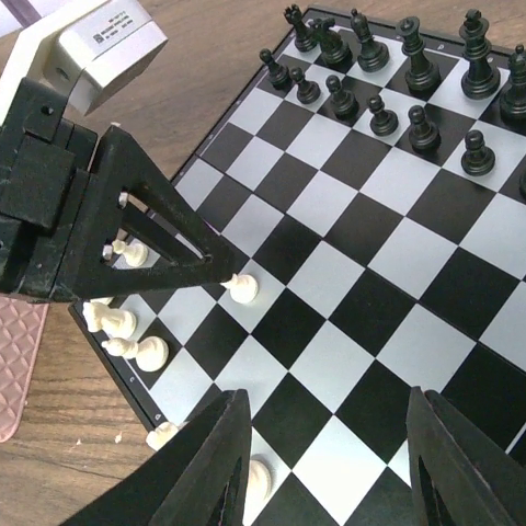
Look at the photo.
Gripper tips nearest to the white pawn near (x=243, y=287) or the board near (x=407, y=271)?
The board
I wonder which is closer to the gripper fingertips, the pink tray near (x=8, y=326) or the small cream-white pawn near (x=117, y=322).
The small cream-white pawn
